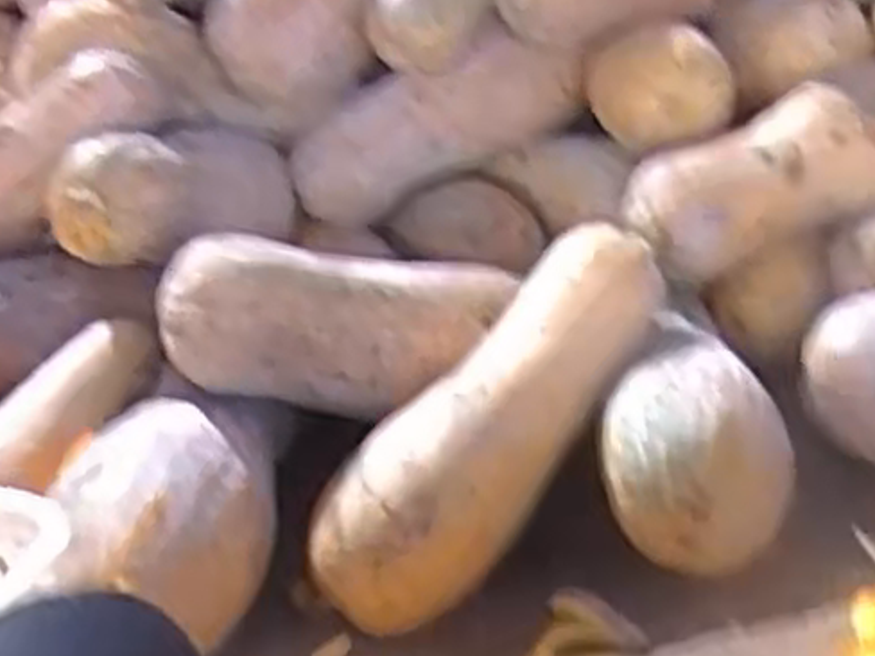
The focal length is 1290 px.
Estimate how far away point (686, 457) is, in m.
1.045
